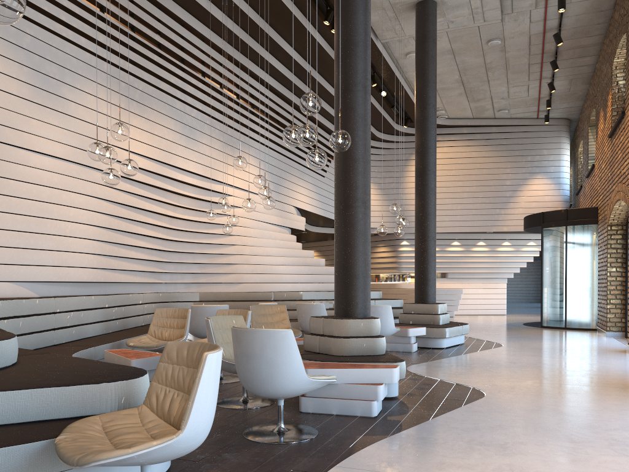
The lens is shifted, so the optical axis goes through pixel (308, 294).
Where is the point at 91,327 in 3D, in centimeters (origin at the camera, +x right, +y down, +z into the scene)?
(-275, 42, 687)

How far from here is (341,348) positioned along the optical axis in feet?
17.1

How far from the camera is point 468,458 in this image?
324cm

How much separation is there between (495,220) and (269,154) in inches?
341

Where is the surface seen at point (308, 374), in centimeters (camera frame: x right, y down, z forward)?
(0, 60, 407)

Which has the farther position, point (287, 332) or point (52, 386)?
point (287, 332)

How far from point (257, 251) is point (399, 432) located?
725cm

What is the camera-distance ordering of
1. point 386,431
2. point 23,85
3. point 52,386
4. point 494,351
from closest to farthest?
point 52,386 < point 386,431 < point 23,85 < point 494,351

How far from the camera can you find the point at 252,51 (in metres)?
10.2

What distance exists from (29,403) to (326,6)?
9.25 meters

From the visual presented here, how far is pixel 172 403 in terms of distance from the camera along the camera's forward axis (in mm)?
2636

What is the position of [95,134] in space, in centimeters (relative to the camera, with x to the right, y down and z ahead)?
(-268, -202, 683)

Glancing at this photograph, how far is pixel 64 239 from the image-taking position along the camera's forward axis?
638 cm

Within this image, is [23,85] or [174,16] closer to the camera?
[23,85]

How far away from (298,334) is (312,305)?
1165 millimetres

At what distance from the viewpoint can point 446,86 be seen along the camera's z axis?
13933 millimetres

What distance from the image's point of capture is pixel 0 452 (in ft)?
7.42

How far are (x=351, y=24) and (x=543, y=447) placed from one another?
427 centimetres

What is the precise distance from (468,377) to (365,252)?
75.6 inches

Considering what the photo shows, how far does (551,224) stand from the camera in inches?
501

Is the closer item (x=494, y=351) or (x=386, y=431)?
(x=386, y=431)

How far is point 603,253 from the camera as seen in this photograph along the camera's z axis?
442 inches

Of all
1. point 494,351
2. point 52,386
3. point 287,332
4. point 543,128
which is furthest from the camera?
point 543,128
